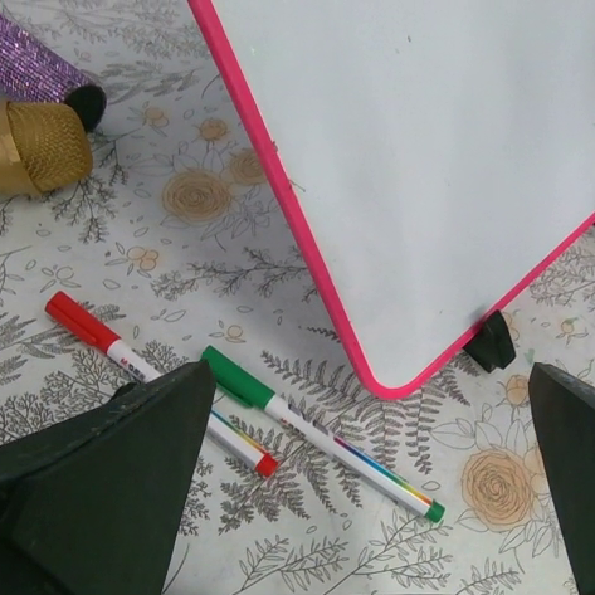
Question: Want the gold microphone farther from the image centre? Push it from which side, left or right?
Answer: right

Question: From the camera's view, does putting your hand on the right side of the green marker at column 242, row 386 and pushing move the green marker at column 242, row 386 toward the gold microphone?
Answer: yes

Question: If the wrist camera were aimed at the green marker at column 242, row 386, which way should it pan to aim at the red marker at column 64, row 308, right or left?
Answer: left

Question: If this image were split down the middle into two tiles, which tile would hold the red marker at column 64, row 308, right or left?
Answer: left

